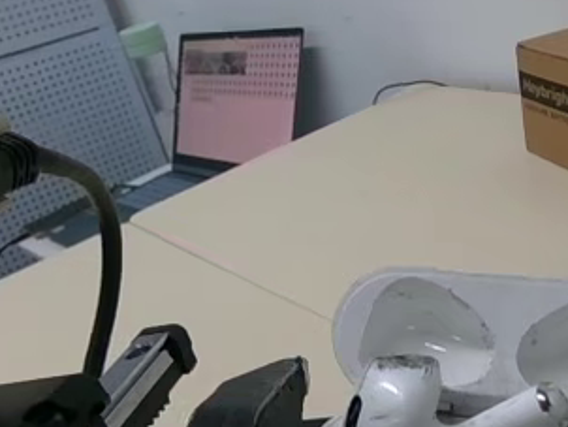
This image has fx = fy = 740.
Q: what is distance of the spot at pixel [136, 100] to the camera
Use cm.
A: 140.4 cm.
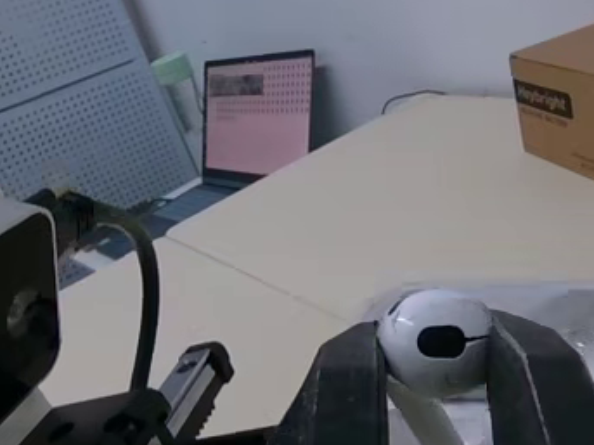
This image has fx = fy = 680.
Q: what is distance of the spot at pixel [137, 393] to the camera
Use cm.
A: 15.4 cm.
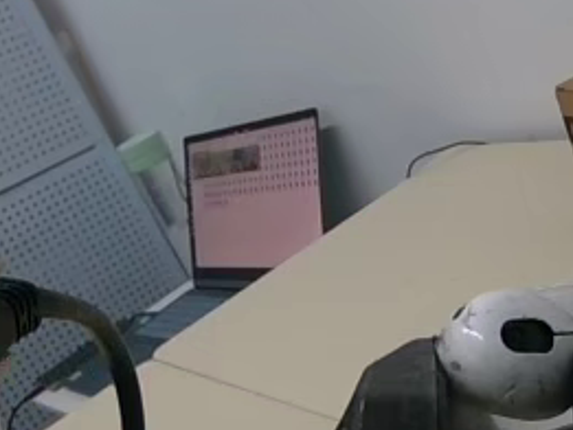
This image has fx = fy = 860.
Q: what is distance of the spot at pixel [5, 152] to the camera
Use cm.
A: 137.6 cm.
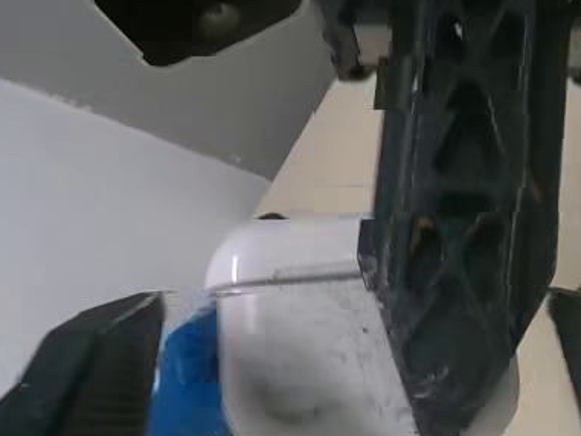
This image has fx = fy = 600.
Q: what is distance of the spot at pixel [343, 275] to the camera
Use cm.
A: 10.2 cm.
